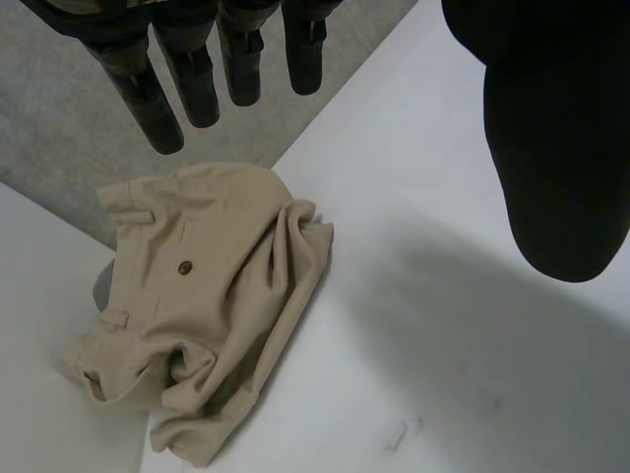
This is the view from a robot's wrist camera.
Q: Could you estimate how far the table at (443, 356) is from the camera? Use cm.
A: 20
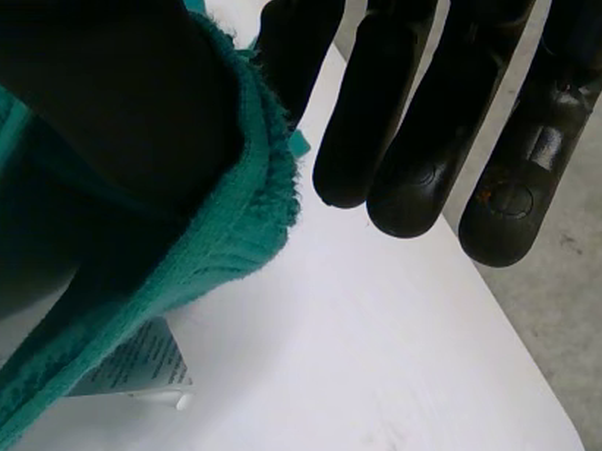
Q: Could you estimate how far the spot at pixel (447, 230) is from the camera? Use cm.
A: 67
